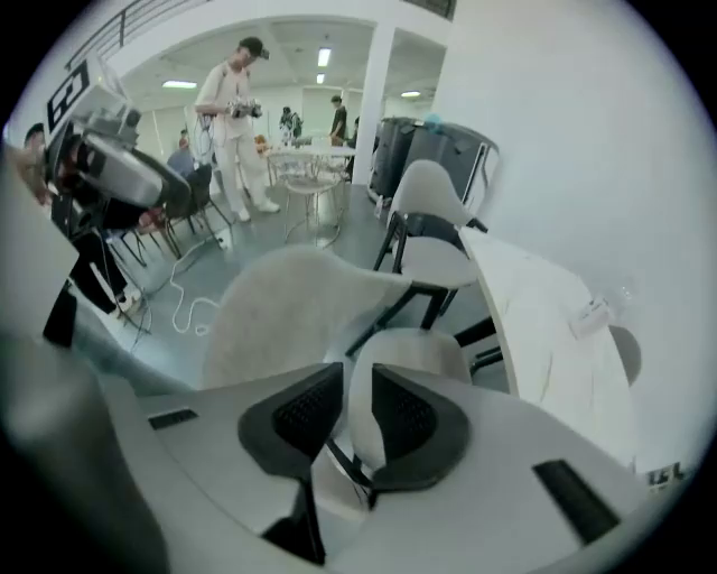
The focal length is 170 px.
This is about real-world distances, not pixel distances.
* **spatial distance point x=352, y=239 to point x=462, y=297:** 1.10 meters
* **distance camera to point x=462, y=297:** 1.25 meters
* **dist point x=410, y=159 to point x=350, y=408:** 1.75 meters
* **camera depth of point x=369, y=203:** 2.15 meters
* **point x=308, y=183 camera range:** 1.05 meters
